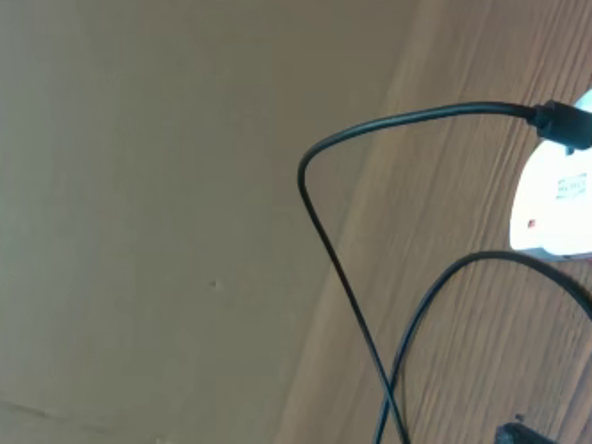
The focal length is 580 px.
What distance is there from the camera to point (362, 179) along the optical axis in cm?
62.1

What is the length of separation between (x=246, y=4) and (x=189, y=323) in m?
0.344

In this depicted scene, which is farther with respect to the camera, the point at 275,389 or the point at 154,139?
the point at 275,389

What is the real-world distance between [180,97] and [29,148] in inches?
6.58

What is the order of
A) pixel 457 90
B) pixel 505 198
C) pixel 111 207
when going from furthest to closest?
pixel 111 207 → pixel 457 90 → pixel 505 198

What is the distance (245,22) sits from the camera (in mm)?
610

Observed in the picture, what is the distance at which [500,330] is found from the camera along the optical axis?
345mm

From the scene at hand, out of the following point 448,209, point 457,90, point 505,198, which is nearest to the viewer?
point 505,198

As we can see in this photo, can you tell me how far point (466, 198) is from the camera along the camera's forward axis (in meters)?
0.422

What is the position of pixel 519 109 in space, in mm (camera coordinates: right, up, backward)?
(83, 42, -233)

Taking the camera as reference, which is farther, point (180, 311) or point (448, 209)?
point (180, 311)

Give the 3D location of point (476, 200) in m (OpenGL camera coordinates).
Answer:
(0.118, 0.014, -0.407)

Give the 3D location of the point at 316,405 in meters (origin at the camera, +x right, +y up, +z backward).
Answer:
(0.018, -0.177, -0.559)

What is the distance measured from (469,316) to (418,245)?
3.86 inches

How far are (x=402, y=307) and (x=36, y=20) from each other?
45.1 centimetres

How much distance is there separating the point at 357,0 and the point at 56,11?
0.315m

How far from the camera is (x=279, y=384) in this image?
64.5cm

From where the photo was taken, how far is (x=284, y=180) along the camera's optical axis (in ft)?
2.072

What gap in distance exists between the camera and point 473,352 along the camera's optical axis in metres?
0.361

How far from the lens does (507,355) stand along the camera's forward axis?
332mm

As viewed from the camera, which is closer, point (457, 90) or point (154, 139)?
point (457, 90)

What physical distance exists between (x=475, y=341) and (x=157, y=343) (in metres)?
0.365

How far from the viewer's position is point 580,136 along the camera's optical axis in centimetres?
23.4
